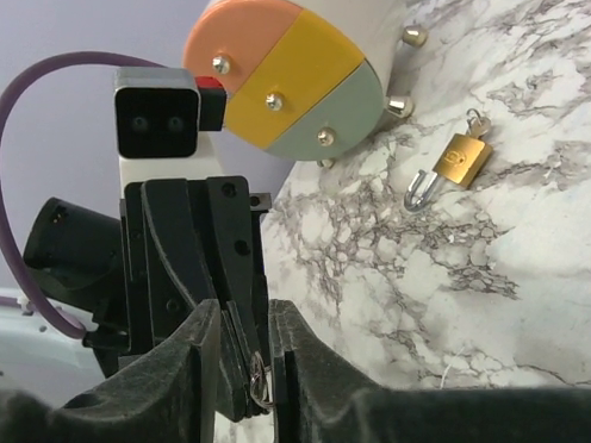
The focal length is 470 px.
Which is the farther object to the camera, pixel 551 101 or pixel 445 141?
pixel 445 141

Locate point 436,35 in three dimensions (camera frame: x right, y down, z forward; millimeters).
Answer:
(174, -231, 605)

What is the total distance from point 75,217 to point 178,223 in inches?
4.44

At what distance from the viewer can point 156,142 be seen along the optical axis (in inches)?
9.76

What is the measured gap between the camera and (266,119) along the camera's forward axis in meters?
0.598

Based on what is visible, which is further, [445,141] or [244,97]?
[244,97]

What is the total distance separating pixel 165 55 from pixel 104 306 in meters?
0.559

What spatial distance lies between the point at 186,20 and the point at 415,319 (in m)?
0.609

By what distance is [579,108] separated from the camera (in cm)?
35.4

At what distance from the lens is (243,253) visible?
8.53 inches

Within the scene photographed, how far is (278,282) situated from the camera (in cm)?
64.9

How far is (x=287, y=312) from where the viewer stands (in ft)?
0.409

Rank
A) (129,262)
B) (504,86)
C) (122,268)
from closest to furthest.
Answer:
(129,262)
(122,268)
(504,86)

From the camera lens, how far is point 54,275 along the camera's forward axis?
28.2 cm

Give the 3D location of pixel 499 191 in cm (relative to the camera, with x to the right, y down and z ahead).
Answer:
(16.0, -2.3, 38.0)

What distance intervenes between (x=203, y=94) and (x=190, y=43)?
13.07 inches

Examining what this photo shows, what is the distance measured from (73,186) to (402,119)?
52.6cm

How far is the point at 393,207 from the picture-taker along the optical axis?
49.7cm

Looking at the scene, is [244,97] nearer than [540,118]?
No

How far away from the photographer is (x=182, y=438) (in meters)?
0.068

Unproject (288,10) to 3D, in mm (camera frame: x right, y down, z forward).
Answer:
(-7, -205, 467)

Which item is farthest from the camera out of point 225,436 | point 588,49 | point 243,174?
point 243,174

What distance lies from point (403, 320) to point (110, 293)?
9.37 inches
